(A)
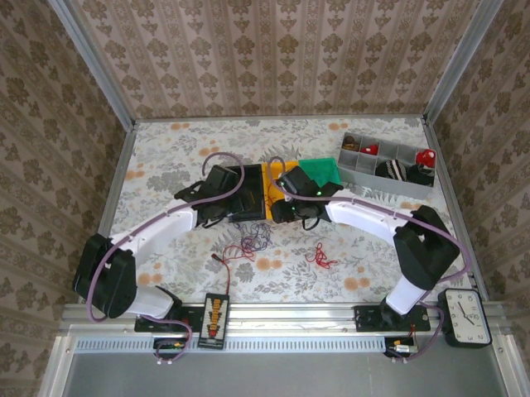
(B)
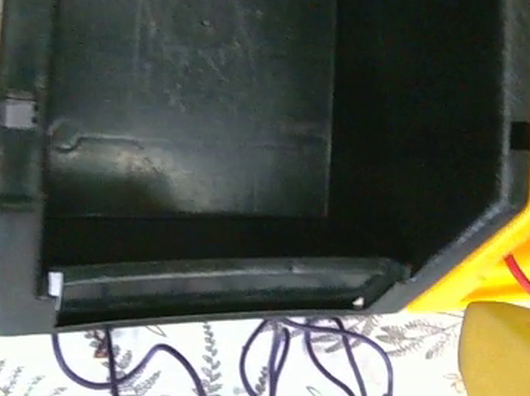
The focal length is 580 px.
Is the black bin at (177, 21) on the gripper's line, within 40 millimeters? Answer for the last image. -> Yes
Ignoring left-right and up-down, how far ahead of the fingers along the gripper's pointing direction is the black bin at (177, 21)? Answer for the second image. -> 113 millimeters
